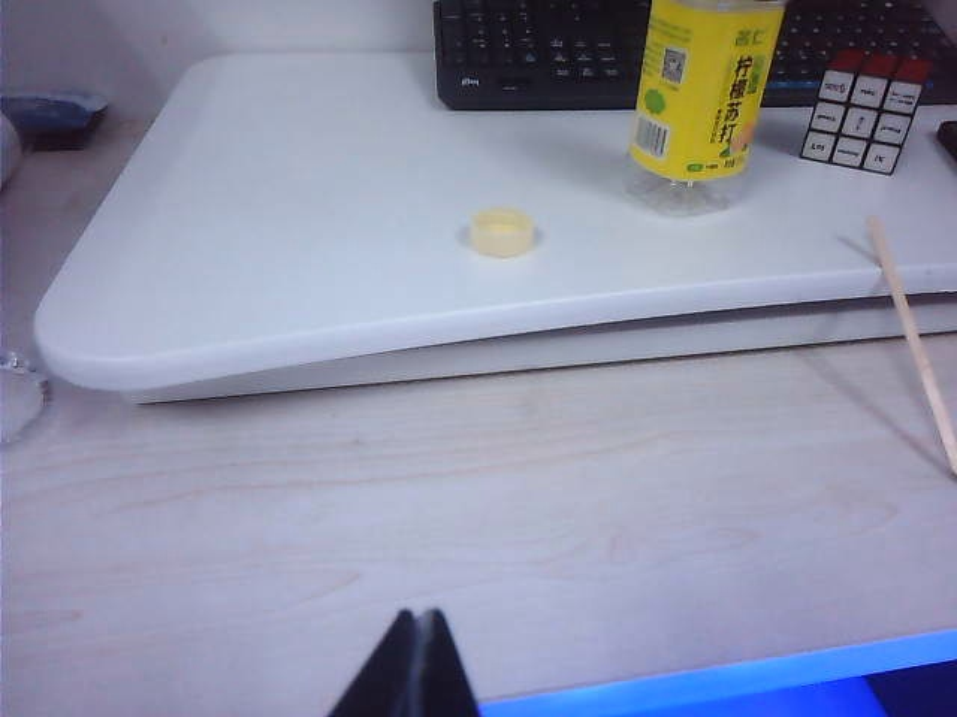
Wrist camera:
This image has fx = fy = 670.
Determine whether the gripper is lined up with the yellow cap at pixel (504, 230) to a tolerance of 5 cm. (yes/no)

No

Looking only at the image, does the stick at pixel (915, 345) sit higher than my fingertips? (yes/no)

Yes

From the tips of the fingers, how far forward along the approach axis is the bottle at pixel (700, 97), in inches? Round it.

Approx. 8 in

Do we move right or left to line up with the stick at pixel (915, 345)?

Right

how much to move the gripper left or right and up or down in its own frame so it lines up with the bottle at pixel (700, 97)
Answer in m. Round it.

Right by 0.11 m and up by 0.14 m

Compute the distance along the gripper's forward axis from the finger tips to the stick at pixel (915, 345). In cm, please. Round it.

Approx. 15 cm

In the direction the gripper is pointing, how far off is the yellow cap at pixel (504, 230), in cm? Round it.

Approx. 17 cm

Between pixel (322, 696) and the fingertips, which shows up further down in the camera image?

Pixel (322, 696)

